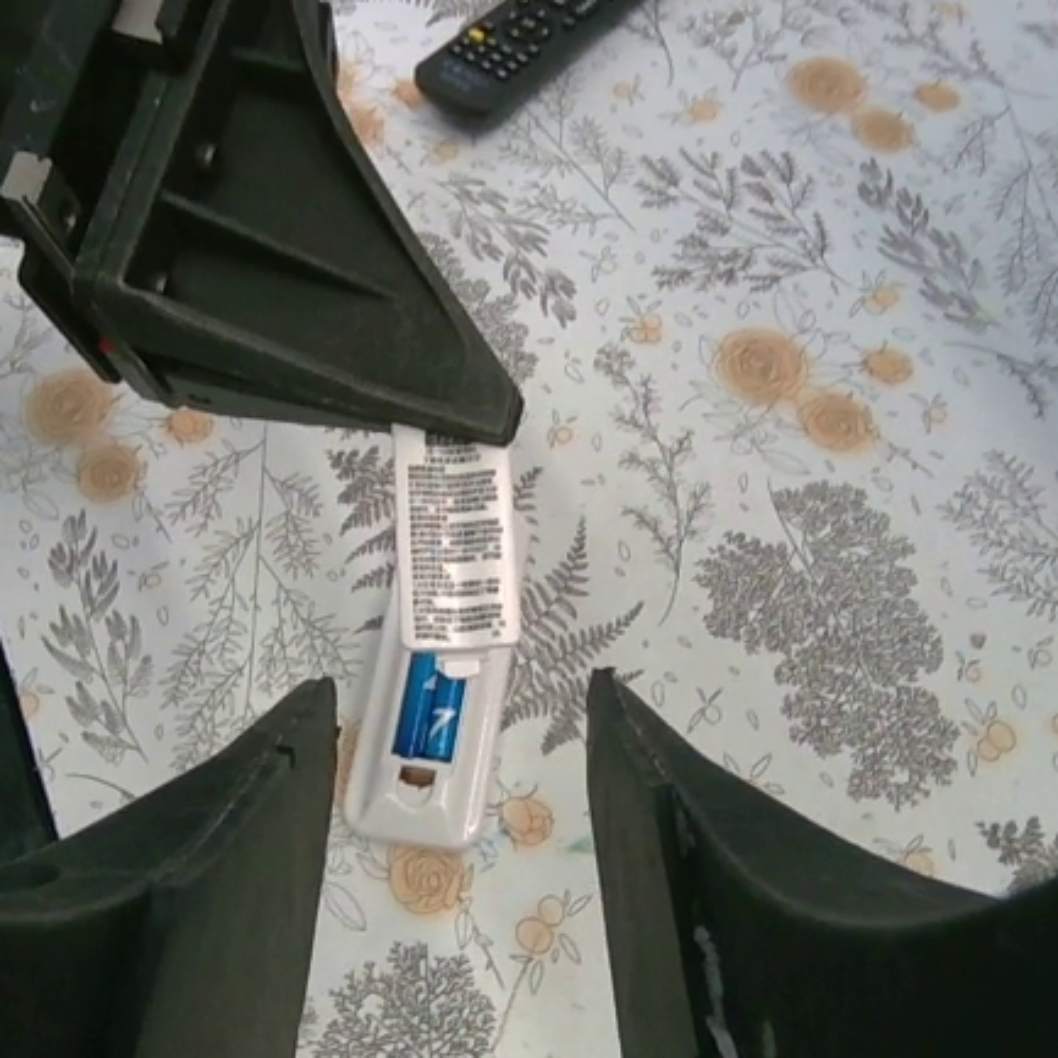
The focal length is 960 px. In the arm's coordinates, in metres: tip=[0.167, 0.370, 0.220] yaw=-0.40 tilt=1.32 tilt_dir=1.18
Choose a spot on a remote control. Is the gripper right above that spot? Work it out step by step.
Remote control: pixel (477, 79)
Where the gripper would land: (490, 892)
Gap right in the image ~ -0.004 m
Gap up in the image ~ 0.372 m
Image right, in the arm's axes = (cos(yaw), sin(yaw)) = (cos(-0.40), sin(-0.40)) = (0.921, -0.389)
Image up, in the arm's axes = (-sin(yaw), cos(yaw)) = (0.389, 0.921)
Move = gap right * image right + gap up * image up = -0.004 * (0.921, -0.389) + 0.372 * (0.389, 0.921) = (0.141, 0.344) m
Target = tip + move = (0.167, 0.370) + (0.141, 0.344) = (0.308, 0.714) m
Distance to move = sqrt(0.141**2 + 0.344**2) = 0.372 m
Lined up (within 0.02 m)? 0.372 >= 0.02, so no
